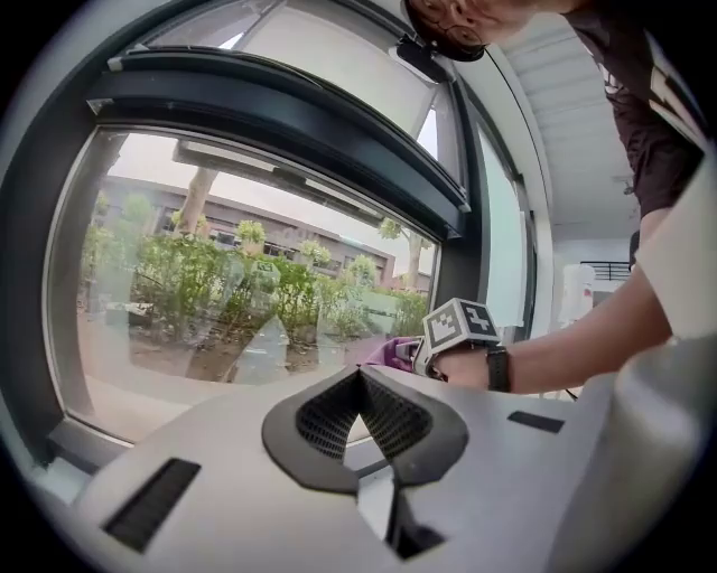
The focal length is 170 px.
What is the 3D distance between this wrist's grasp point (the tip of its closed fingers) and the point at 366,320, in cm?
24.3

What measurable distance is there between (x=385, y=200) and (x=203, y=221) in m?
0.321

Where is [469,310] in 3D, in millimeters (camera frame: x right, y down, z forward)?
(149, 36, 197)

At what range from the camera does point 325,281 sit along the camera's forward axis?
303 mm

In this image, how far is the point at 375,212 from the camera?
0.340 meters

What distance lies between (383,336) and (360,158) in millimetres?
348

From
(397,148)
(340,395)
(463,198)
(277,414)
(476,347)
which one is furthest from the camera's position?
(463,198)

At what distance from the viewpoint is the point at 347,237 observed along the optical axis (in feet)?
1.051

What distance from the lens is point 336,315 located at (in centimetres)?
31.6

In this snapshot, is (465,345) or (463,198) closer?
(465,345)

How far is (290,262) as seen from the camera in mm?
272

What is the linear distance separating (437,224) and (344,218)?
0.707ft

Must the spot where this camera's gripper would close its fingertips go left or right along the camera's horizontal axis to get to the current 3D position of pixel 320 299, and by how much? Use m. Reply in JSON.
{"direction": "left", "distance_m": 0.073}

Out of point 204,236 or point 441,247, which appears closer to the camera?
point 204,236

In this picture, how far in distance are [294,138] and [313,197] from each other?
0.109 metres

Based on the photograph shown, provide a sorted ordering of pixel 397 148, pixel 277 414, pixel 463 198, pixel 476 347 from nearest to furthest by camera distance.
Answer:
1. pixel 277 414
2. pixel 476 347
3. pixel 397 148
4. pixel 463 198

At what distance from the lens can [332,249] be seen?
307 mm

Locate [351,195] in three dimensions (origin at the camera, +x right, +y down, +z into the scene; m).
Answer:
(-0.011, -0.167, 0.299)

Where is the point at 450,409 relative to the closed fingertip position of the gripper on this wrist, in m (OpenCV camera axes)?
(0.028, -0.005, -0.059)

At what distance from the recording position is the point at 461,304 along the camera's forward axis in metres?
0.200

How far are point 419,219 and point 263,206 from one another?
0.316 meters

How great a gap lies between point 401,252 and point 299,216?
0.239 meters

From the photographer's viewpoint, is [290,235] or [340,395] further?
[290,235]

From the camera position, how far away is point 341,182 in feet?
0.891

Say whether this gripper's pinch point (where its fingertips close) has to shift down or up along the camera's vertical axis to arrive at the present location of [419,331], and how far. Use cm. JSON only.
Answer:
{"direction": "down", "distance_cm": 7.8}

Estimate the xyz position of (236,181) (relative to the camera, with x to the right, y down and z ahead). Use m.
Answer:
(-0.195, -0.166, 0.218)

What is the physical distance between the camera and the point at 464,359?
0.575ft
